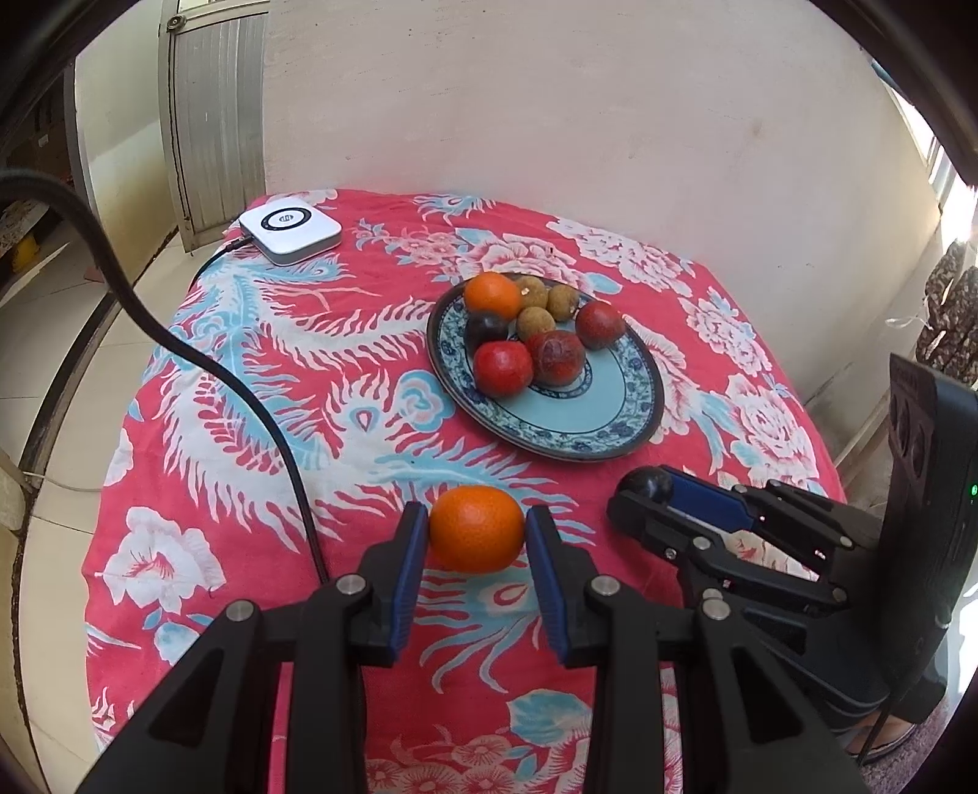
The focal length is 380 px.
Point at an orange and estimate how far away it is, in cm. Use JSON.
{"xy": [474, 522], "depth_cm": 11.5}
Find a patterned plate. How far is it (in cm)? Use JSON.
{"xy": [609, 411], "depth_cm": 20.9}
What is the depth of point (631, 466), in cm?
19.2
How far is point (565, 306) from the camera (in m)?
0.234
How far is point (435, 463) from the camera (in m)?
0.170
